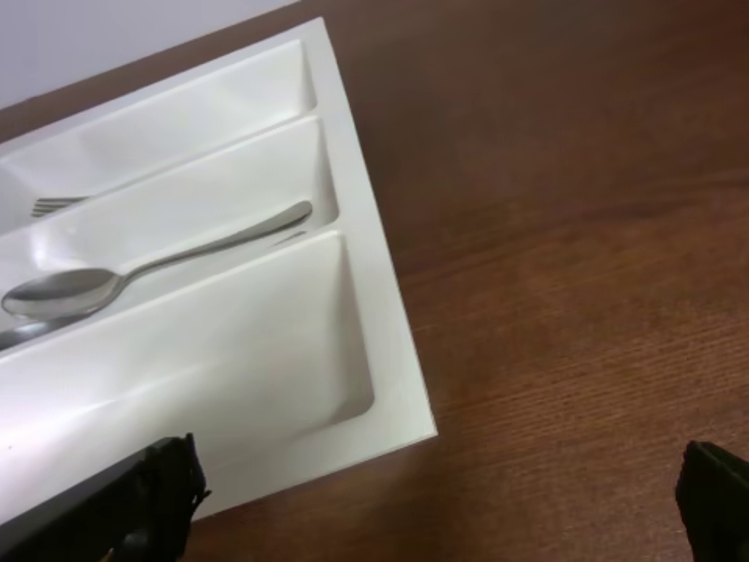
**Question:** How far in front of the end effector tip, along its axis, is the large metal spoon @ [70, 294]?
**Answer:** 0.204 m from the fingertips.

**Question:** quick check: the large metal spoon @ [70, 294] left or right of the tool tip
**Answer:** I'd say left.

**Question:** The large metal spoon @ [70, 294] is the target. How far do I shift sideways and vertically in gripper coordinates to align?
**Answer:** Move the gripper 0.224 m to the left and 0.066 m down.

